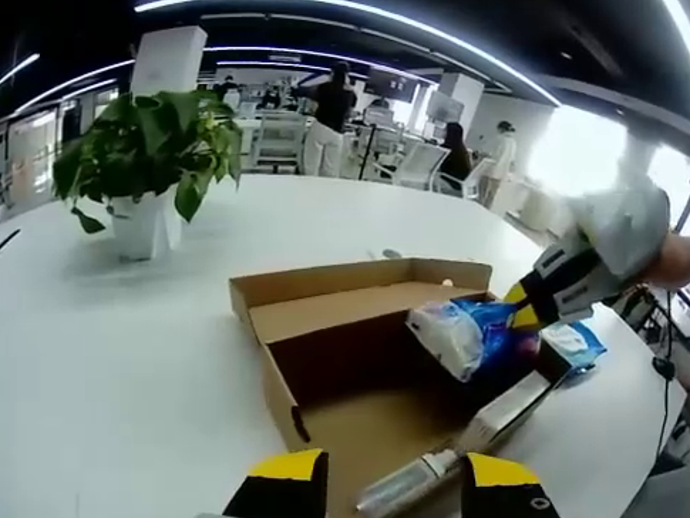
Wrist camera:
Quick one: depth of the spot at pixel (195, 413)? Depth: 24.0 centimetres.
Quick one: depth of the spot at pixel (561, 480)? Depth: 19.6 centimetres.
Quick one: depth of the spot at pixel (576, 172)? Depth: 348.1 centimetres.
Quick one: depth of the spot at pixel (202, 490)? Depth: 17.4 centimetres.
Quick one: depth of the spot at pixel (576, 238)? Depth: 21.1 centimetres.
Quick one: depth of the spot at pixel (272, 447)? Depth: 22.5 centimetres.
